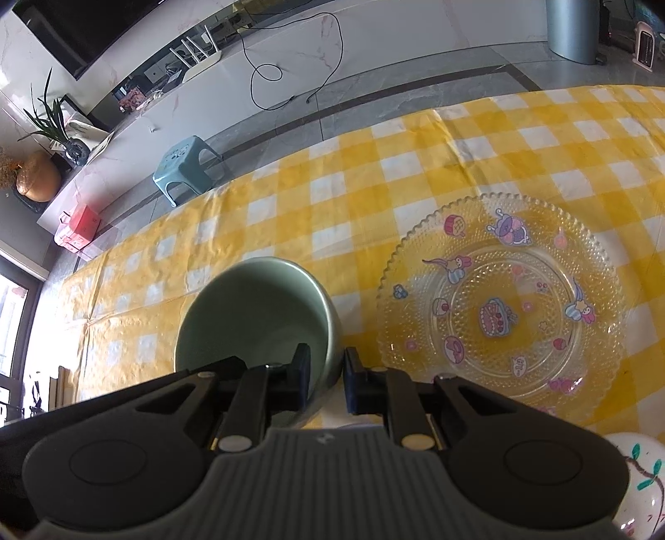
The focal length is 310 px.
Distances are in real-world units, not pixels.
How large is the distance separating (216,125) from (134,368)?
1.22 metres

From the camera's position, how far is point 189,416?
6.4 centimetres

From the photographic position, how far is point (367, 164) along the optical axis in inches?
9.21

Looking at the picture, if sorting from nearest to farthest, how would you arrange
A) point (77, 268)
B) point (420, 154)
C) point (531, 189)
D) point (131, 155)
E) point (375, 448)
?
1. point (375, 448)
2. point (531, 189)
3. point (420, 154)
4. point (131, 155)
5. point (77, 268)

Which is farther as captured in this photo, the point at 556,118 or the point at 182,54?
the point at 182,54

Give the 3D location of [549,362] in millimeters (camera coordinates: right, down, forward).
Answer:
(114, 42, 126)

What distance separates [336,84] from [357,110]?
243 millimetres

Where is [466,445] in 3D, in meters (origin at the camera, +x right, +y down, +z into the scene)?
(0.029, 0.034, 0.053)

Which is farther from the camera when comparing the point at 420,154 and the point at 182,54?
the point at 182,54

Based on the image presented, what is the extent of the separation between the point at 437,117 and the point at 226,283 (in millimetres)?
218

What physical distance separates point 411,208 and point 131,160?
1519 mm

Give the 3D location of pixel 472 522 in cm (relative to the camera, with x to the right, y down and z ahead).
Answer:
(2.2, 3.8, 3.3)

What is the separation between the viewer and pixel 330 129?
0.92m

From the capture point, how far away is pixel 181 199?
1.04m

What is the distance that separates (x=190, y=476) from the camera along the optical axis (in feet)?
0.14

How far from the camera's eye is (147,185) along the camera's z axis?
128.2 centimetres

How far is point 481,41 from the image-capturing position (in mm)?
857

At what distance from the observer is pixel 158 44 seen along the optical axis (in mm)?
934

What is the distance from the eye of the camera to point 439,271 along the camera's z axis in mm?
168

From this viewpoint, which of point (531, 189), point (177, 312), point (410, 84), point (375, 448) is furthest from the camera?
point (410, 84)

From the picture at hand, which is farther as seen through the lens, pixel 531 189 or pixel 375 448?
pixel 531 189

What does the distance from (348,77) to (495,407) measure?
50.27 inches

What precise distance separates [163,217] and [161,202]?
0.98m
